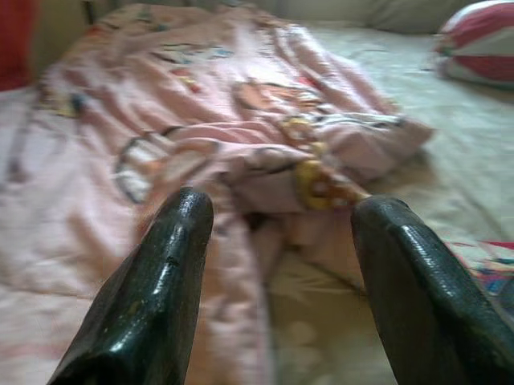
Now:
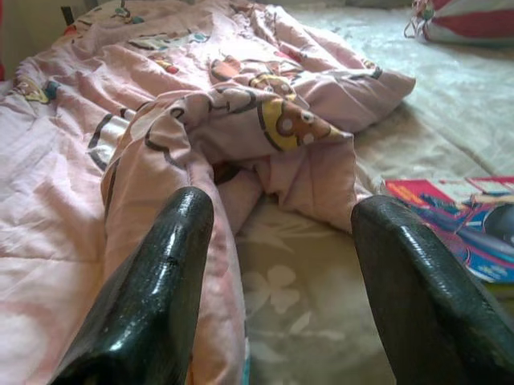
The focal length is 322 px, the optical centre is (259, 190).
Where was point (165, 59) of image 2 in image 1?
[189, 76]
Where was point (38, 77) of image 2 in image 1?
[64, 88]
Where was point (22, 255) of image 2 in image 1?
[55, 292]
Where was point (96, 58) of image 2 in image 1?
[120, 69]
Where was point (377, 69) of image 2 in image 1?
[399, 116]
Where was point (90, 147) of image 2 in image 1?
[115, 172]
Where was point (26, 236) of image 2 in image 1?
[59, 271]
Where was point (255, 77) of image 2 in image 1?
[284, 120]
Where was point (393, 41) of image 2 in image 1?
[411, 73]
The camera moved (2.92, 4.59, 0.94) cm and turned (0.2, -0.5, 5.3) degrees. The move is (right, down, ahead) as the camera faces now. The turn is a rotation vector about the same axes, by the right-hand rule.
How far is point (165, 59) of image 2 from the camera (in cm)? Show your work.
Same point in image 1: (189, 76)
Lens distortion: small
Corrected for the turn = (189, 76) rotated by (-0.2, 0.5, -5.3) degrees = (182, 84)
Parallax in y = 84 - 59 = 25 px
Pixels from centre = 84 - 190 = -106 px
Depth = (focal length · move down - pixels from centre · move ahead) / parallax = (322 · 4.59 - (-106) · 0.94) / 25 = (1477.98 - (-99.64)) / 25 = 1577.62 / 25 = 63.1 cm
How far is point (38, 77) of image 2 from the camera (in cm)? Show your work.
Same point in image 1: (64, 88)
Lens distortion: small
Corrected for the turn = (64, 88) rotated by (-0.2, 0.5, -5.3) degrees = (60, 108)
Parallax in y = 108 - 77 = 31 px
Pixels from centre = 108 - 190 = -82 px
Depth = (focal length · move down - pixels from centre · move ahead) / parallax = (322 · 4.59 - (-82) · 0.94) / 31 = (1477.98 - (-77.08)) / 31 = 1555.06 / 31 = 50.2 cm
